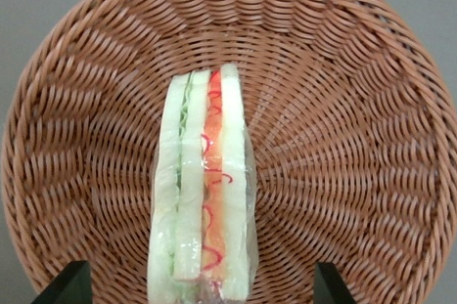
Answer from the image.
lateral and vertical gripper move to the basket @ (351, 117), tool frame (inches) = 3.8 right, 2.1 up
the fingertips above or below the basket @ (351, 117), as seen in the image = below
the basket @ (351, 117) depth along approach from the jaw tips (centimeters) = 11.8
